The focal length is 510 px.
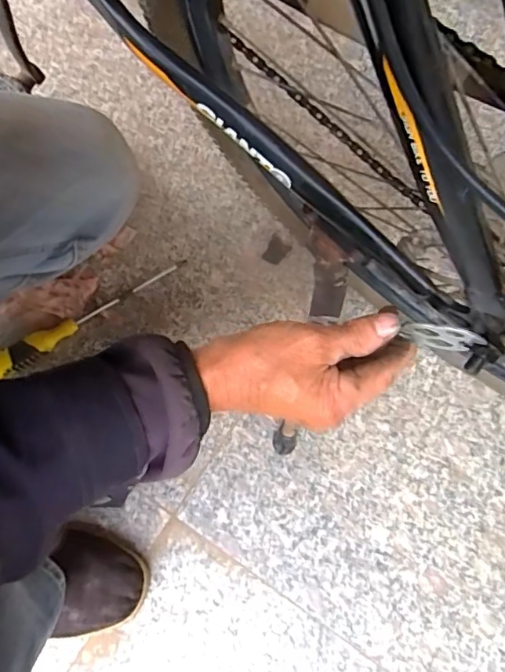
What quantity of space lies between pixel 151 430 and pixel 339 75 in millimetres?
562

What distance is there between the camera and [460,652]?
52.1 cm

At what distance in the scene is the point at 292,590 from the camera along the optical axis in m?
0.535

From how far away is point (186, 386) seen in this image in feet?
0.971

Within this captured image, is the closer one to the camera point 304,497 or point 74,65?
point 304,497

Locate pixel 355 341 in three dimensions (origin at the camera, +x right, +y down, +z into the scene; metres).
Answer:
(0.065, 0.004, 0.319)

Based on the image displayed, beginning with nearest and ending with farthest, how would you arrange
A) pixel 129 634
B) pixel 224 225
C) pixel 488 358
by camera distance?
pixel 488 358, pixel 129 634, pixel 224 225

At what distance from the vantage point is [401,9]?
0.503 feet

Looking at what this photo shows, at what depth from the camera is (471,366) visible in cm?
29.4

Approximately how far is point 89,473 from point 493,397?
478mm

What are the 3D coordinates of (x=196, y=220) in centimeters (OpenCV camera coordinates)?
(-6.9, -14.2, 62.1)

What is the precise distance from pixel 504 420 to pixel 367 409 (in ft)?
0.510

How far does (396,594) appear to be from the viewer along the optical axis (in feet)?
1.750

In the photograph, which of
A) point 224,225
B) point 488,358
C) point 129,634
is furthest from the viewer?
point 224,225

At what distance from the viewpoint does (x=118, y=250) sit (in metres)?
0.610

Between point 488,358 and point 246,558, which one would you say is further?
point 246,558

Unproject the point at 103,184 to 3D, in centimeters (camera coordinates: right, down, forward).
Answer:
(-12.6, -12.8, 42.8)

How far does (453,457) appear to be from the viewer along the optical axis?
0.565m

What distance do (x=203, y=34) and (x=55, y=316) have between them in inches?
13.72

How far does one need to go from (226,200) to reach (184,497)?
357 millimetres

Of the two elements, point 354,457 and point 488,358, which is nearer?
point 488,358

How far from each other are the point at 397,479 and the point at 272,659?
8.95 inches

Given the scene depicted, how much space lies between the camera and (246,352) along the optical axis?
30.9 cm
